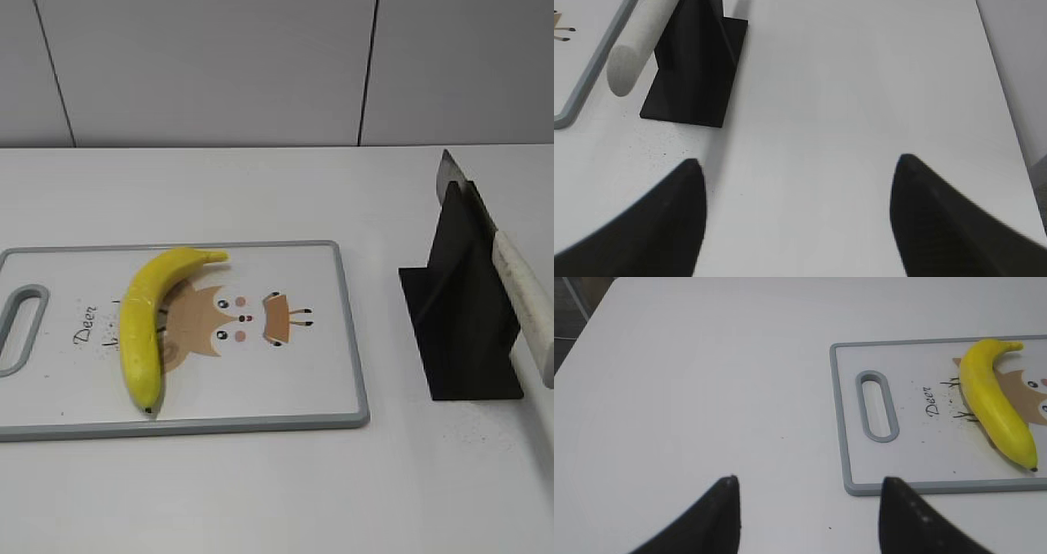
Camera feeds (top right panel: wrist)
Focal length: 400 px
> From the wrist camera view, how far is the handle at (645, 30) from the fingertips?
around 18.6 centimeters
